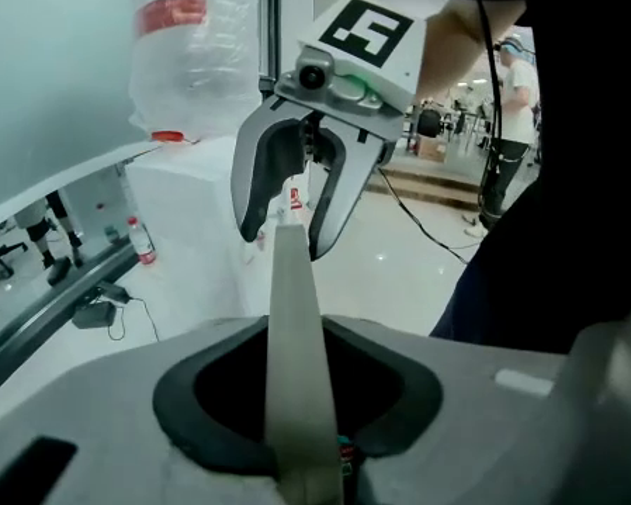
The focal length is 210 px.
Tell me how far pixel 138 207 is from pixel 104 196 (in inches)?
21.67

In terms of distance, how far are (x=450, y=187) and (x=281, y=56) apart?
2.235 meters

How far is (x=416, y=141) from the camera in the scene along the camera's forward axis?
8.800ft

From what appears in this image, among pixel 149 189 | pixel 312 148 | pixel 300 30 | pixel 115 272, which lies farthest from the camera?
pixel 300 30

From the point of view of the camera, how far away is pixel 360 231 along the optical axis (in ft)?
5.474

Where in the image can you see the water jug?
(200, 27)

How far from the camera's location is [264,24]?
0.923 metres

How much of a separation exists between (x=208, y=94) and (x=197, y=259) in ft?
1.123

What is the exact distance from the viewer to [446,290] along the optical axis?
122.3 centimetres

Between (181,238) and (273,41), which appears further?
(273,41)

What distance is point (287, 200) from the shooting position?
22.76 inches

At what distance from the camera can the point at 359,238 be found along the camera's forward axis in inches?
62.91

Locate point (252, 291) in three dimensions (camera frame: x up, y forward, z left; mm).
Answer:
(-101, 518, 155)

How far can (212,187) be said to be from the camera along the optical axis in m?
0.287

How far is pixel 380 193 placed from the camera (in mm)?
2246

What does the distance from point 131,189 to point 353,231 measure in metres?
1.496

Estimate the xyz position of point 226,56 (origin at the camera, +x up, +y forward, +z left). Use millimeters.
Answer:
(337, 252, 150)

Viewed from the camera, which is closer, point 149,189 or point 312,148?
point 312,148
